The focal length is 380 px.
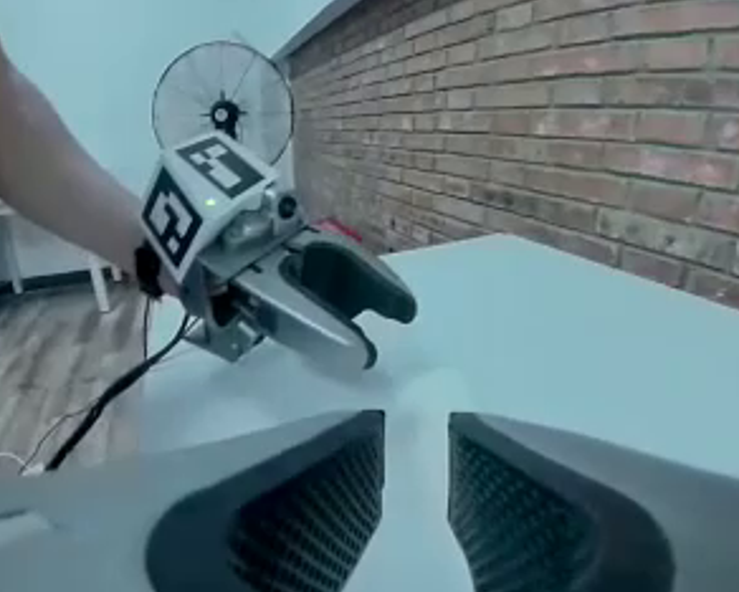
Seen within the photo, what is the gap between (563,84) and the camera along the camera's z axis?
0.599m

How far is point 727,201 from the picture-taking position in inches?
15.64

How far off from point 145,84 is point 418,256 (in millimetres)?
2571

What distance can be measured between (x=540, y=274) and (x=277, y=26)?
220.3 cm

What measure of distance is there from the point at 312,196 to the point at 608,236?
6.309 ft

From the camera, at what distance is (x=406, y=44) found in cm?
103.8

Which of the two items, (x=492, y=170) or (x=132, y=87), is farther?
(x=132, y=87)

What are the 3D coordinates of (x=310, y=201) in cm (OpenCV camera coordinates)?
(-37.9, -58.5, 234.2)

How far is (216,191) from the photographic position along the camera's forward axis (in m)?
0.238

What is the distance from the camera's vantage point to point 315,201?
2.246 m

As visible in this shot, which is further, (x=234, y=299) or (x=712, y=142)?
(x=712, y=142)

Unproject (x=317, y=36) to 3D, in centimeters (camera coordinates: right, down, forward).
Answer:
(-30.5, -134.5, 173.4)

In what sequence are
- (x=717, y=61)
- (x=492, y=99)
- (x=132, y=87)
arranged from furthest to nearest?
1. (x=132, y=87)
2. (x=492, y=99)
3. (x=717, y=61)

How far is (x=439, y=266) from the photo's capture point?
1.870ft

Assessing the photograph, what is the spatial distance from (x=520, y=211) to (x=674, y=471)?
2.646ft

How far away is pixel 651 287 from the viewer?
449 millimetres

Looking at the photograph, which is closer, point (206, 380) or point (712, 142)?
point (206, 380)

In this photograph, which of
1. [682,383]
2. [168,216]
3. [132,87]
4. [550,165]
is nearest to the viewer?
[168,216]

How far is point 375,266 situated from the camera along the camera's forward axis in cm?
30.5

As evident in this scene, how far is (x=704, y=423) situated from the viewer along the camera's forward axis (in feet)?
0.757

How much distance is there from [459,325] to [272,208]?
23.5 cm

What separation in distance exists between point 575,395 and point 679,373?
113 mm

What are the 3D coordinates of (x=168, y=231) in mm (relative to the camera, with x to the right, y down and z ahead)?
(-135, -40, 242)
